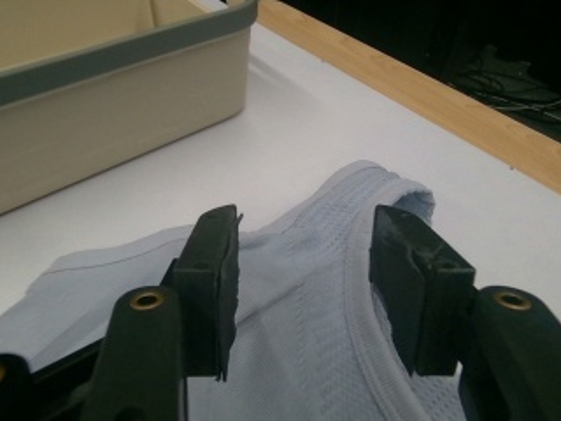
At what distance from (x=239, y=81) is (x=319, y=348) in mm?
211

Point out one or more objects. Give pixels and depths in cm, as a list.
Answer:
- strap [323,255]: 17.0 cm

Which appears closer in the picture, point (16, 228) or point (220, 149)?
point (16, 228)

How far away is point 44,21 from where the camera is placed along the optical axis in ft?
1.087

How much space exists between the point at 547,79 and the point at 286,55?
5.694 ft

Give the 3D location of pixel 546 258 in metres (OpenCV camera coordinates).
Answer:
(0.163, 0.030, 0.236)

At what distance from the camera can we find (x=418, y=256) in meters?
0.076

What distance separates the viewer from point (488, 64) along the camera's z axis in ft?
5.812

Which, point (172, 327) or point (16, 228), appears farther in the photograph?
point (16, 228)

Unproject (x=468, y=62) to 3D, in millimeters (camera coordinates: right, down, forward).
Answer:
(812, -639, 1653)

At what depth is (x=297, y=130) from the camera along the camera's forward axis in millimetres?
305

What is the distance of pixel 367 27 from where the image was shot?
134.7cm

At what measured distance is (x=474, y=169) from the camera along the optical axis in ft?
0.940

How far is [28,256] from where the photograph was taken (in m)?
0.214

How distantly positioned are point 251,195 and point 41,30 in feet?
0.847

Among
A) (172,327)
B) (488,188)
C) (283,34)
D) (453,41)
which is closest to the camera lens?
(172,327)

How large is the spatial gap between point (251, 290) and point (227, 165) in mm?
134

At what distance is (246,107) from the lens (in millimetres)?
321
